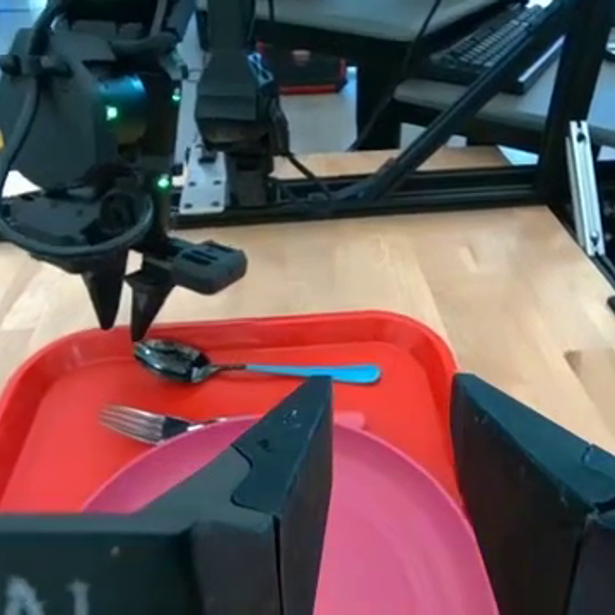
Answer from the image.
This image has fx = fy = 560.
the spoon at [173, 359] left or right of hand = left
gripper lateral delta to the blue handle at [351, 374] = 0.5 centimetres left
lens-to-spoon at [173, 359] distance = 44.9 centimetres
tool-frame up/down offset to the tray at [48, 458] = 17.9 centimetres down
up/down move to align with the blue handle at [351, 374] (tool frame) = 14.8 centimetres down
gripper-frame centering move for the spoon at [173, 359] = 14.9 centimetres left, then 13.3 centimetres down
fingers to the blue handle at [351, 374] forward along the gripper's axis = 31.5 centimetres
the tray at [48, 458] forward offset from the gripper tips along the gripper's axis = 24.0 centimetres
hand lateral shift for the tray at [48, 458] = 22.3 centimetres left
